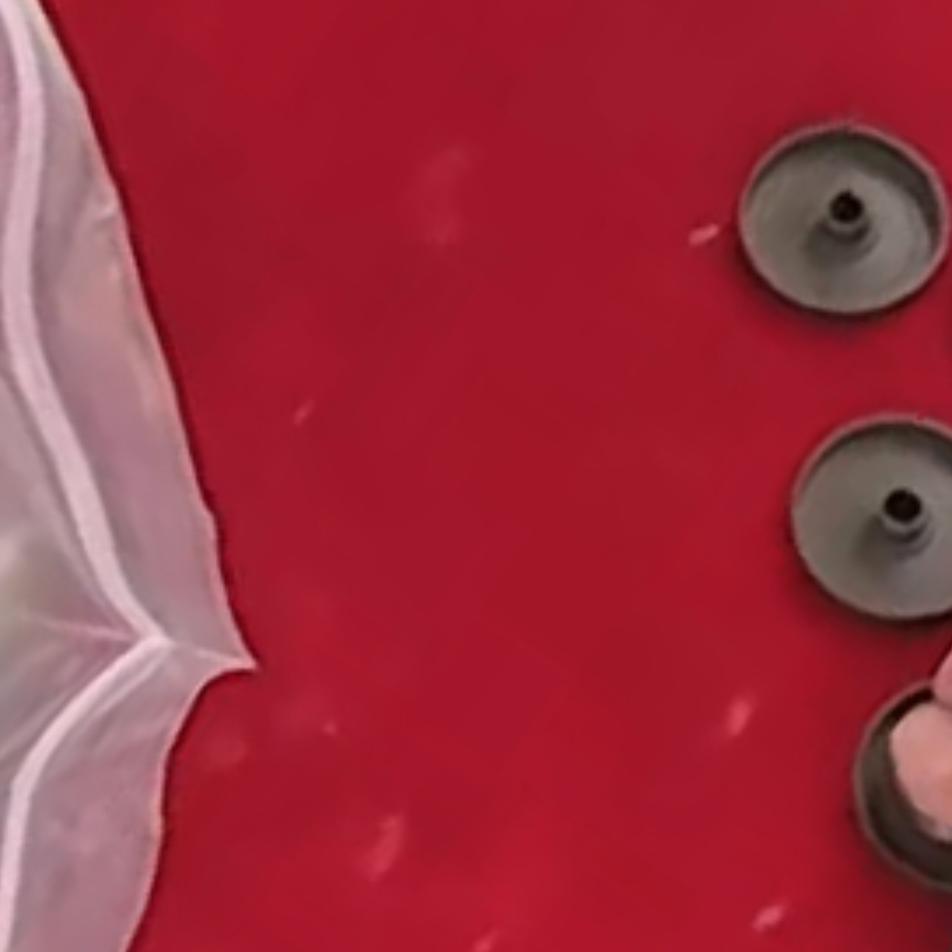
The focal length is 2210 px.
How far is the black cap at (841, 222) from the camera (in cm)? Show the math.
Opposite edges: (733, 226), (949, 225)
Actual span: about 3.5 cm
Apparent span = sqrt((949 - 733)^2 + (226 - 225)^2) = 216 px
Depth = focal length * actual span / apparent span = 2210 * 3.5 / 216 = 35.8 cm
